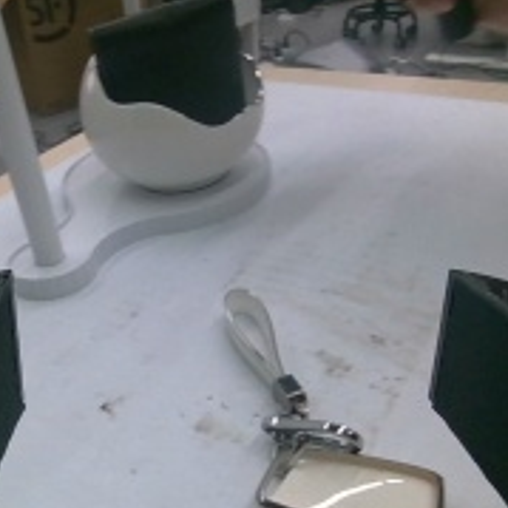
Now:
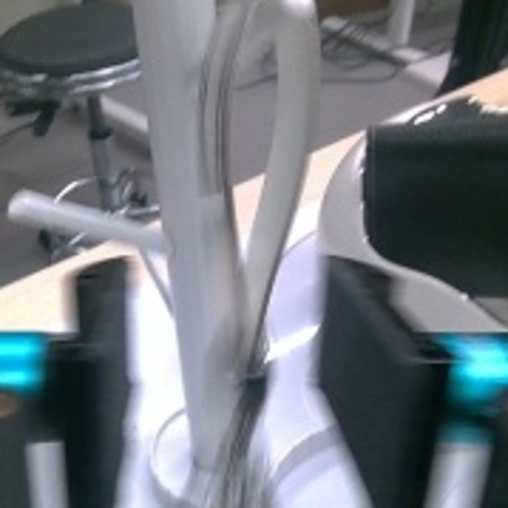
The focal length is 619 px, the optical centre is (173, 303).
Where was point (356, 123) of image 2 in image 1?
hidden
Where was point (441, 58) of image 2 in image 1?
hidden
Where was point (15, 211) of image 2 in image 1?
out of view
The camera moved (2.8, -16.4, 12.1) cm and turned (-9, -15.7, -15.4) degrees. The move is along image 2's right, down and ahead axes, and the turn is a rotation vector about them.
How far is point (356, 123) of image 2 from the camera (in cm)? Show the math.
Same point in image 1: hidden, so can't triangulate
Depth by eye ≈ 186.2 cm
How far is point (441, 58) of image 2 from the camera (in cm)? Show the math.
Same point in image 1: hidden, so can't triangulate
Depth by eye ≈ 207.6 cm
